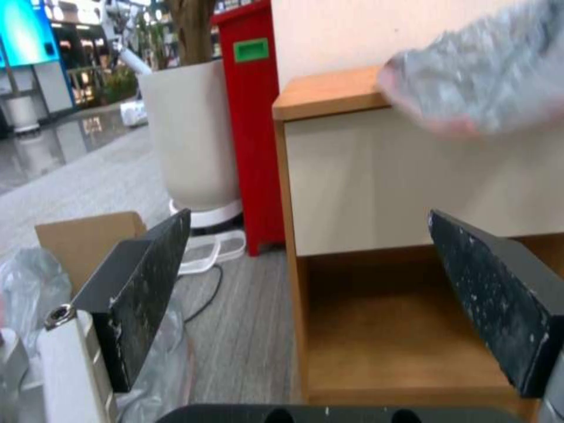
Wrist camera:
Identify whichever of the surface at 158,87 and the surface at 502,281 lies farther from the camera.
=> the surface at 158,87
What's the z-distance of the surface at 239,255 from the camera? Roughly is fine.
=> 100 cm
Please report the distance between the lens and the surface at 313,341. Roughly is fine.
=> 57 cm
